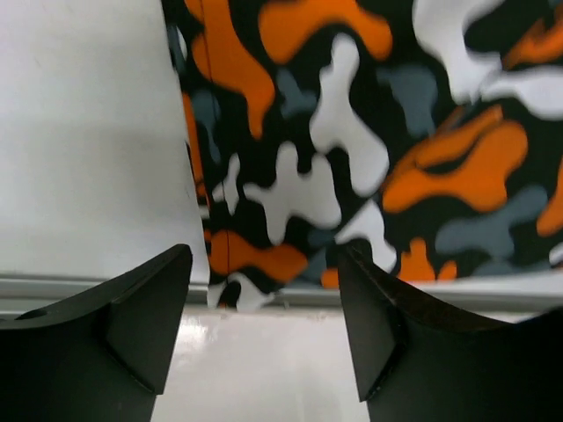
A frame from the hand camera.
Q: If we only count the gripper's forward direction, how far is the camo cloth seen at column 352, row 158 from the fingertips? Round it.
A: approx. 5 cm
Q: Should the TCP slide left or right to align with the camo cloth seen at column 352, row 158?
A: right
